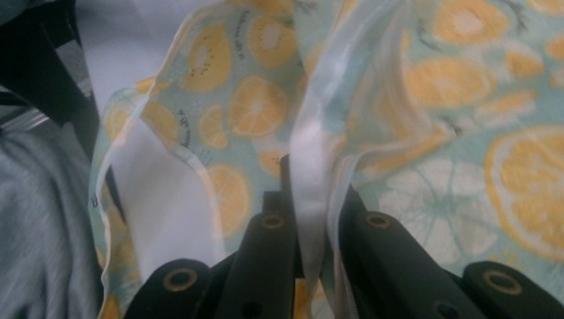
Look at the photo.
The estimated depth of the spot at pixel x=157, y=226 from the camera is 8.1in.
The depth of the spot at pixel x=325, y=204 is 3.3in.
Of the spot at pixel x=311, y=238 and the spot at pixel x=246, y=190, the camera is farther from the spot at pixel x=246, y=190.
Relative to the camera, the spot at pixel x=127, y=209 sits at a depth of 8.2in.
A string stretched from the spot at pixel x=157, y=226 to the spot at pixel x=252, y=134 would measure 3.7in.
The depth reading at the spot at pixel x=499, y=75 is 7.3in.
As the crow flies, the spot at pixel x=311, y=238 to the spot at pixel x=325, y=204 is 0.4in.
